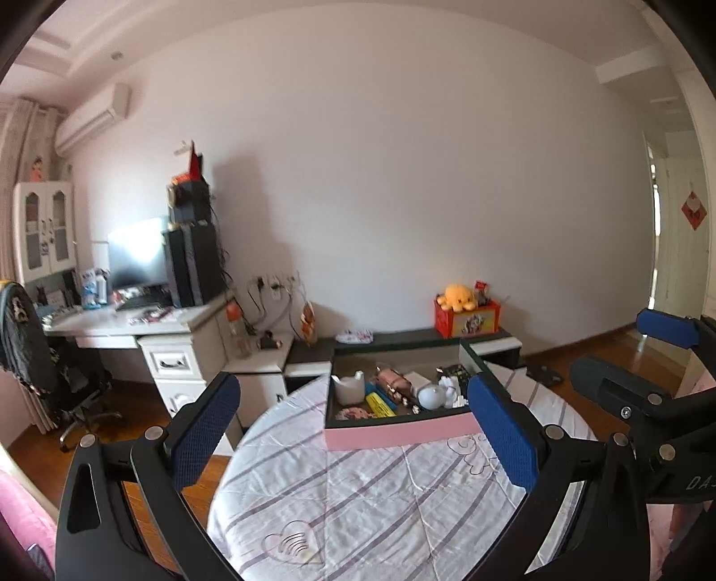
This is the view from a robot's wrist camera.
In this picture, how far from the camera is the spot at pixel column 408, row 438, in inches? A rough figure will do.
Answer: 14
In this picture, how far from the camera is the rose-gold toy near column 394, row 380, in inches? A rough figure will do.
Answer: 18
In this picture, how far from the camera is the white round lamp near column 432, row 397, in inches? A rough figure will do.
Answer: 16
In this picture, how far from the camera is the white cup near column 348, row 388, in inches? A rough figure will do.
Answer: 17
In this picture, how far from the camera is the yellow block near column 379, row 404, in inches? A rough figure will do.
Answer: 17
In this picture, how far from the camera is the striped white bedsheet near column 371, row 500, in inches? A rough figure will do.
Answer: 10
